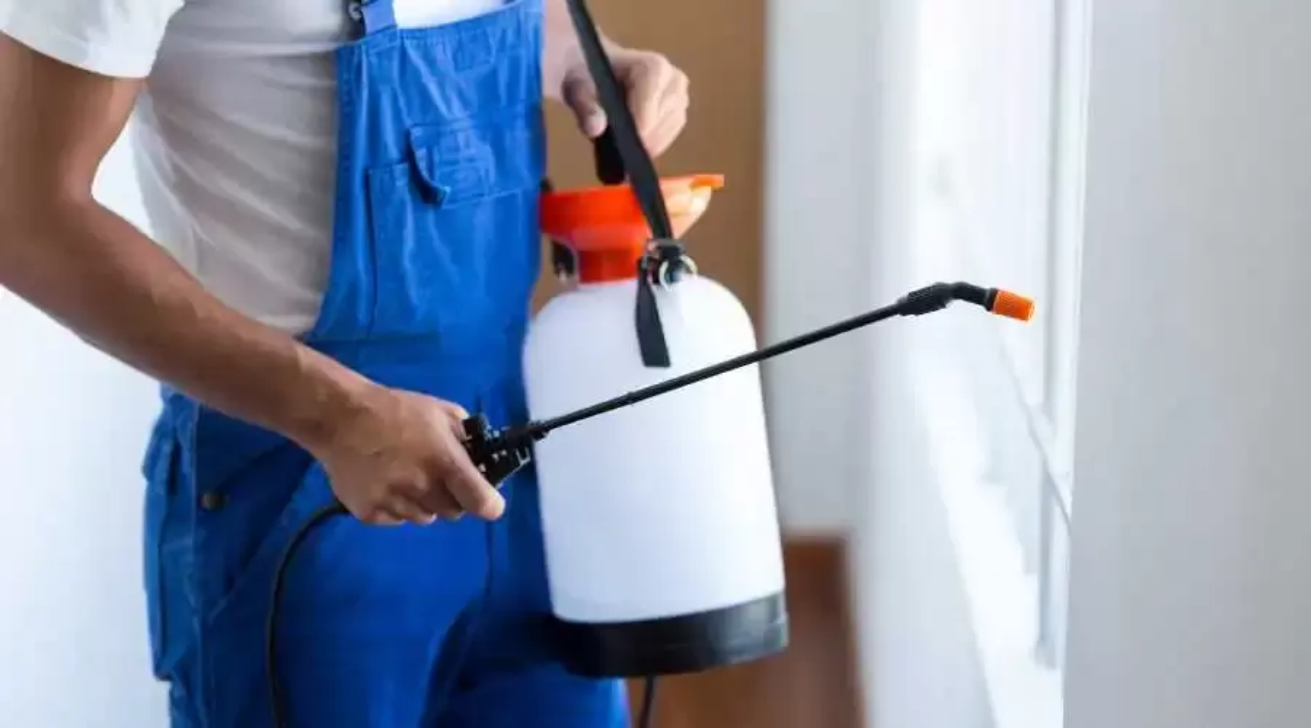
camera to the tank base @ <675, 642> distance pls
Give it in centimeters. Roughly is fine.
224 cm
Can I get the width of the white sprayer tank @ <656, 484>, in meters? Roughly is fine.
0.21 m
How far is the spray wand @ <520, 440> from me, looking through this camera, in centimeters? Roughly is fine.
199 cm
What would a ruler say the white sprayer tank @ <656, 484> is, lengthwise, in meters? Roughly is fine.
0.37 m
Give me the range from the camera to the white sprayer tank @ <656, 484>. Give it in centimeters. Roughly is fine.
226 cm
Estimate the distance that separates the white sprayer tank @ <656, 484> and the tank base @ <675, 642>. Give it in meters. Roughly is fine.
0.14 m
